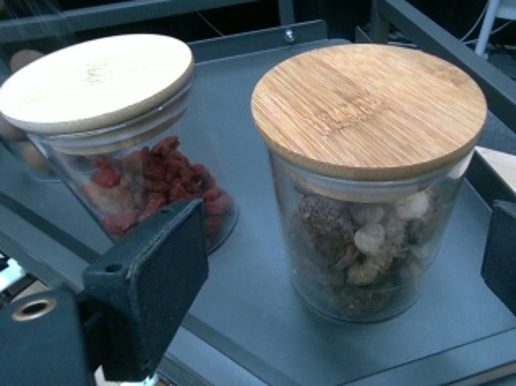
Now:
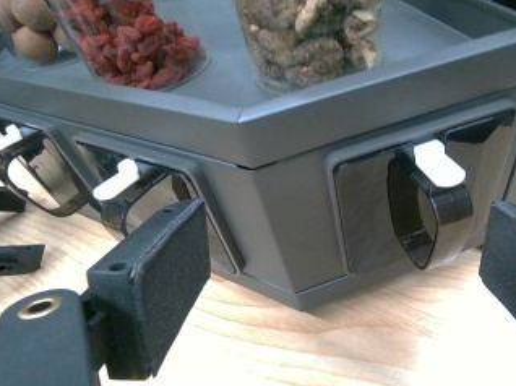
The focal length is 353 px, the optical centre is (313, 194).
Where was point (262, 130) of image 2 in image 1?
out of view
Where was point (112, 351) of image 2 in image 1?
on the gripper
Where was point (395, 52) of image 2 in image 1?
[440, 249]
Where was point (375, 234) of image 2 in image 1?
out of view
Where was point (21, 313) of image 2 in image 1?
on the gripper
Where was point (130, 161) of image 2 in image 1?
hidden
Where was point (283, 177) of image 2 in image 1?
out of view
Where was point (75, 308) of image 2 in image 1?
on the gripper
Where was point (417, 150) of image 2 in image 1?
out of view
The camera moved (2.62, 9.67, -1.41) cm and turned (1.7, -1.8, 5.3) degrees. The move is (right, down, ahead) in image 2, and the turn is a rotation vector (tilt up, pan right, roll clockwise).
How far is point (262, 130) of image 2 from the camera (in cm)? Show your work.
In image 1: out of view, so can't triangulate
Estimated depth ≈ 11.8 cm
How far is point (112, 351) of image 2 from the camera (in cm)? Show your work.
In image 1: it moves with the camera, so can't triangulate
Estimated depth ≈ 6.7 cm
